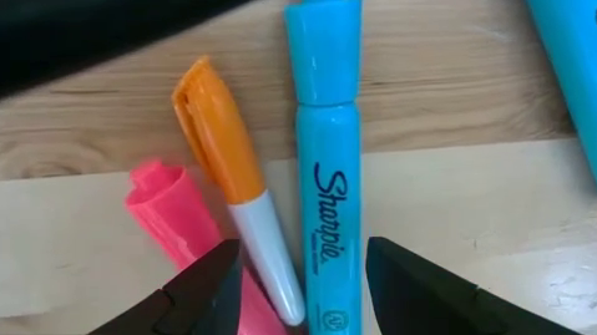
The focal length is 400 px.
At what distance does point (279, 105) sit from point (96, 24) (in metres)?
0.050

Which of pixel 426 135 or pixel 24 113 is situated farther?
pixel 426 135

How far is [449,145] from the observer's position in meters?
0.131

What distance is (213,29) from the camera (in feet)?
0.335

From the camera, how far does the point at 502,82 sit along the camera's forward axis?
0.419ft

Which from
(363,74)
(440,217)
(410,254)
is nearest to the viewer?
(410,254)

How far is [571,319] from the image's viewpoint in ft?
0.586

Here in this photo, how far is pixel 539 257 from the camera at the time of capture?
160 millimetres

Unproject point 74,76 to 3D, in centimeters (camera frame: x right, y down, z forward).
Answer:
(-5.6, -2.3, 9.7)

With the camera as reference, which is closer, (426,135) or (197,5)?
(197,5)

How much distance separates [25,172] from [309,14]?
0.083 meters

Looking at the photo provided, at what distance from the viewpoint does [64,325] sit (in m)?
0.120

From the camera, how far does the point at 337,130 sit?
4.03 inches

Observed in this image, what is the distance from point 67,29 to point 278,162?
6.3 cm

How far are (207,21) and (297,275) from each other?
0.081 metres

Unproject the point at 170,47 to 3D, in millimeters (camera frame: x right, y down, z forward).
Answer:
(-32, -30, 101)

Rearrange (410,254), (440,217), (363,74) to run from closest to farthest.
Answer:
1. (410,254)
2. (363,74)
3. (440,217)

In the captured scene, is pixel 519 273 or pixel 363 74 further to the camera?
pixel 519 273

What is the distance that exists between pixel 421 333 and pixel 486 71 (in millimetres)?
83

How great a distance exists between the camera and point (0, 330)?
0.115 m

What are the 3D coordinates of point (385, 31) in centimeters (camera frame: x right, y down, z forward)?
(2.3, -3.7, 11.4)

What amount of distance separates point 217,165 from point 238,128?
0.035ft

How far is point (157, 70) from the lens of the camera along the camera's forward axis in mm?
102
